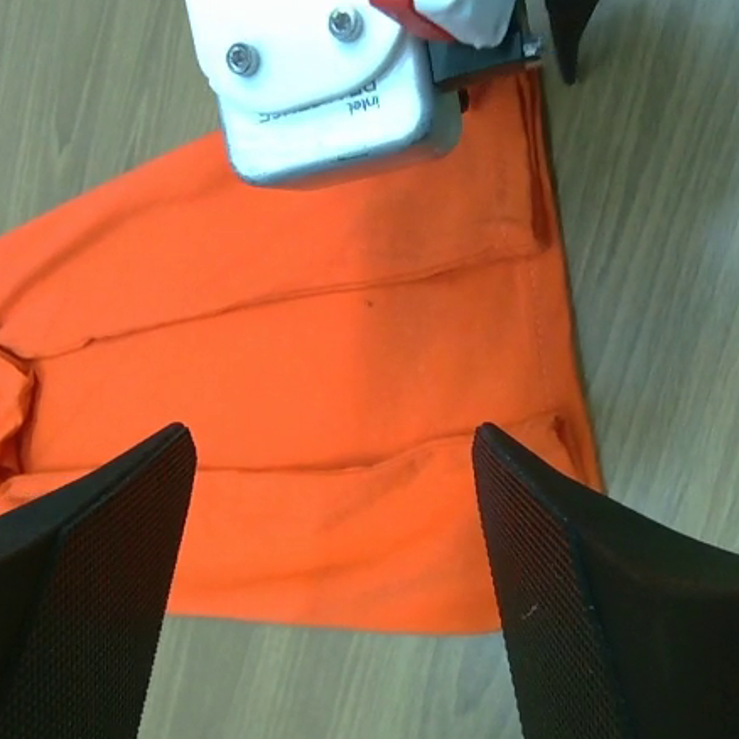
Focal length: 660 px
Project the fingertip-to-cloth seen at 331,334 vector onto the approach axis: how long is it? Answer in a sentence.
Looking down the gripper's axis, the fingertips are behind the cloth seen at 331,334 by 4.9in.
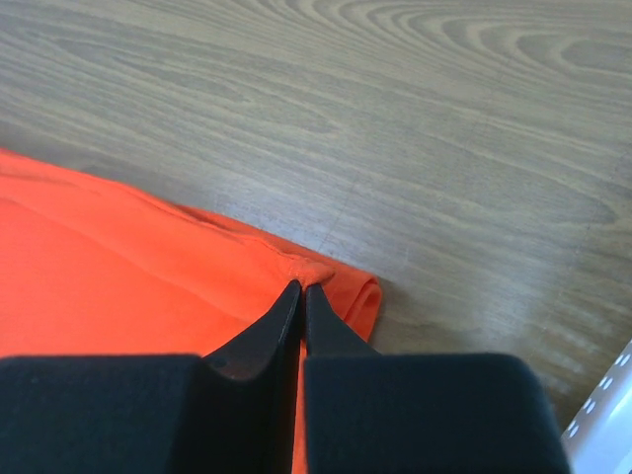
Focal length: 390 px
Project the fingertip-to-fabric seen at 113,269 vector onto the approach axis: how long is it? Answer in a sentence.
Looking down the gripper's axis, the fingertips are behind the fabric by 3.1in.
